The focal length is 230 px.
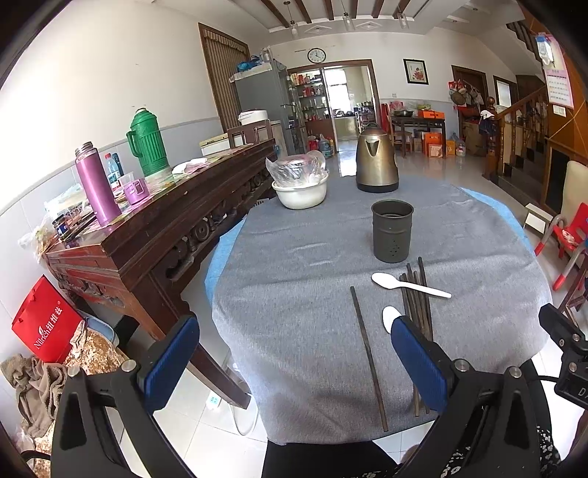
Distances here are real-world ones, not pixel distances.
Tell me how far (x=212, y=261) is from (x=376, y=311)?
404 mm

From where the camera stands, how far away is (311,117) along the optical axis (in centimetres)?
414.7

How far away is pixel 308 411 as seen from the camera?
22.9 cm

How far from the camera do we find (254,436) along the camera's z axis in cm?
62.5

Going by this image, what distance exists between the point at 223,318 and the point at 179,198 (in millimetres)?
279

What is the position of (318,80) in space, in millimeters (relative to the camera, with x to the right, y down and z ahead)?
(515, -3575, 3694)

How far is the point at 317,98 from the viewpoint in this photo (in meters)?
3.902

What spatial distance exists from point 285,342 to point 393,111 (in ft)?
15.234

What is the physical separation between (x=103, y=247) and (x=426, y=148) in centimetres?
469.9

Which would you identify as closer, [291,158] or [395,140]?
[291,158]

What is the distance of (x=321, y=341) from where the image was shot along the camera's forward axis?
0.297 m

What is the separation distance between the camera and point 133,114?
3.542 ft

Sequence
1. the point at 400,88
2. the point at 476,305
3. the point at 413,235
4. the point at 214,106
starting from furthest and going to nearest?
1. the point at 400,88
2. the point at 214,106
3. the point at 413,235
4. the point at 476,305

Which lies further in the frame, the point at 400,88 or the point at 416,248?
the point at 400,88

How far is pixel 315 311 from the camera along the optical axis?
0.349 m

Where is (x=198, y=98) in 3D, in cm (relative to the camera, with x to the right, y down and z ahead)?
(-97.2, -156.9, 177.2)

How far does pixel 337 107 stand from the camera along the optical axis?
407.5 centimetres

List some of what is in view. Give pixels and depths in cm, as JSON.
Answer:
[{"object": "brass-coloured kettle", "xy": [376, 163], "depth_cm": 70.7}, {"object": "grey tablecloth", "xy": [301, 293], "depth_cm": 38.9}, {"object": "dark metal utensil holder", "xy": [391, 230], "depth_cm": 36.8}, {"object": "wooden sideboard", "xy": [147, 228], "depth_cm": 36.9}]
